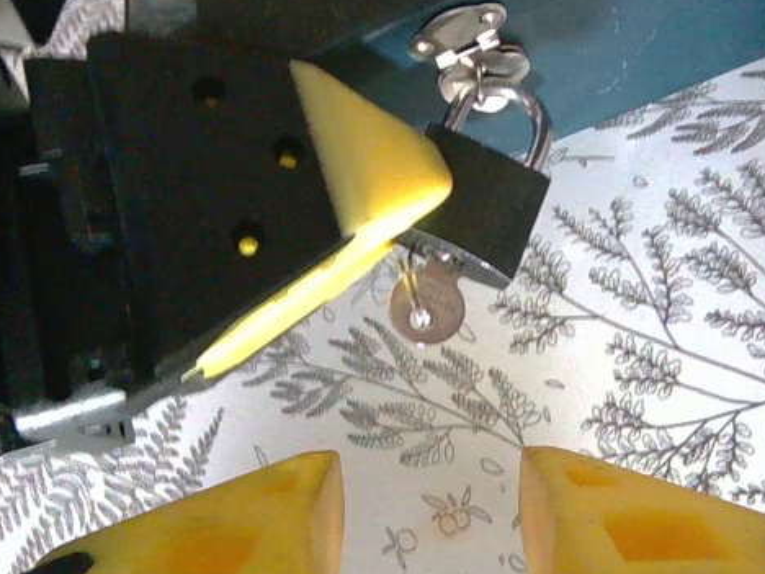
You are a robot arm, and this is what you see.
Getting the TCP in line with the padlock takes 1.2 centimeters right and 1.6 centimeters up.
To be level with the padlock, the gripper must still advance 5.5 centimeters.
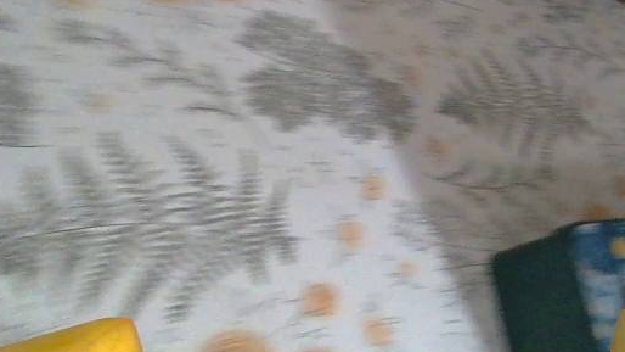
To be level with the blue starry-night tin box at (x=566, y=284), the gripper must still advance 13.2 centimeters.
